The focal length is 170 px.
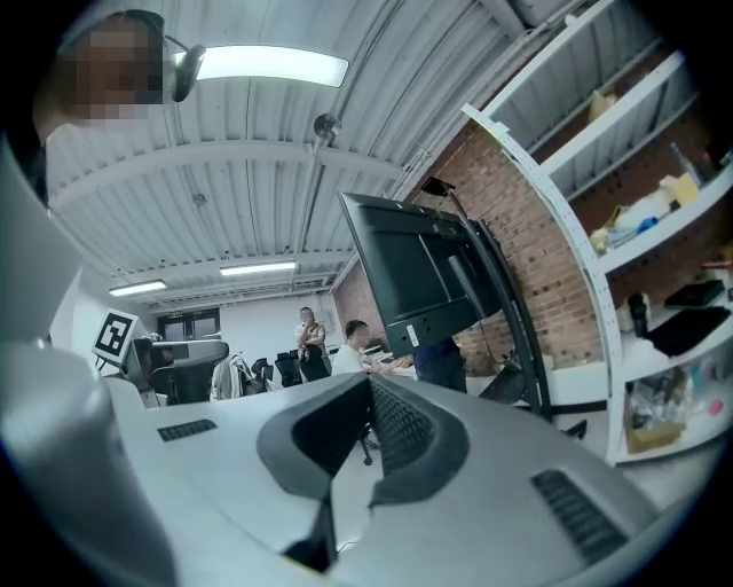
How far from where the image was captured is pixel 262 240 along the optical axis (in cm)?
245.2

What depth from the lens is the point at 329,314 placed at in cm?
452.4

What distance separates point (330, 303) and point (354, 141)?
3.795 m

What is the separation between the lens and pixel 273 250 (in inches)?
109.63

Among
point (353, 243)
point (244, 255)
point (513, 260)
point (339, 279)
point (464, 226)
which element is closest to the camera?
point (464, 226)

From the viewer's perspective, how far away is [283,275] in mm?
3661

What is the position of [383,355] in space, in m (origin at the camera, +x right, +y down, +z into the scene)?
(0.231, 0.910, 2.288)

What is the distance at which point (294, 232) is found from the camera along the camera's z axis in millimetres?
2547

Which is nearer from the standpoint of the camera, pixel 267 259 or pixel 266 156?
pixel 266 156

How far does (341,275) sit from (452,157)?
3082 mm

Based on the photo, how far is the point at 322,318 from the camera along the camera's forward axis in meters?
4.438

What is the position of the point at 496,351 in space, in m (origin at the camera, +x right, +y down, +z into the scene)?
(1.135, 0.534, 1.250)

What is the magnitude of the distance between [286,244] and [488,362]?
3.232 m

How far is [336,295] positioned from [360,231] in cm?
406.6

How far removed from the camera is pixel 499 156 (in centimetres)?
95.8

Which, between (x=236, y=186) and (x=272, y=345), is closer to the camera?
(x=236, y=186)

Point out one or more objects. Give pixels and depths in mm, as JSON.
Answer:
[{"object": "black pole stand", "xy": [519, 334], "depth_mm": 573}, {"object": "dark screen", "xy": [419, 271], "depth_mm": 622}]

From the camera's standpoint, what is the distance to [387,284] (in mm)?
547
